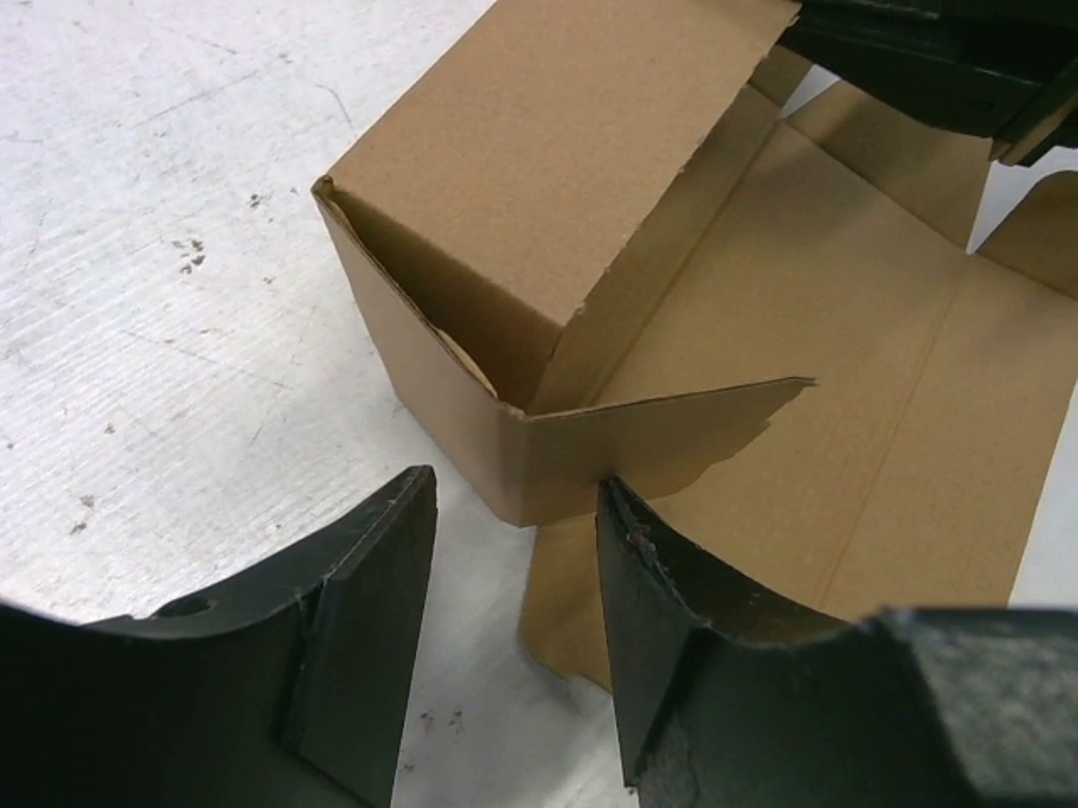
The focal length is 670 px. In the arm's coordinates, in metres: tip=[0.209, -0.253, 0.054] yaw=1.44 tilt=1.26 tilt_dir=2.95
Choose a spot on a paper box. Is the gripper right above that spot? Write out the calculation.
Paper box: pixel (608, 261)
Where the gripper would land: (513, 487)
Offset right in the image ≈ 0.006 m
Offset up in the image ≈ 0.025 m
Image right, in the arm's axes = (cos(yaw), sin(yaw)) = (cos(1.44), sin(1.44)) = (0.130, 0.991)
Image up, in the arm's axes = (-sin(yaw), cos(yaw)) = (-0.991, 0.130)
Move = offset right * image right + offset up * image up = 0.006 * (0.130, 0.991) + 0.025 * (-0.991, 0.130) = (-0.024, 0.009) m
Goal = tip + move = (0.209, -0.253) + (-0.024, 0.009) = (0.185, -0.244) m
Distance to move = sqrt((-0.024)^2 + 0.009^2) = 0.026 m
Lined up (within 0.02 m)? 0.026 >= 0.02, so no
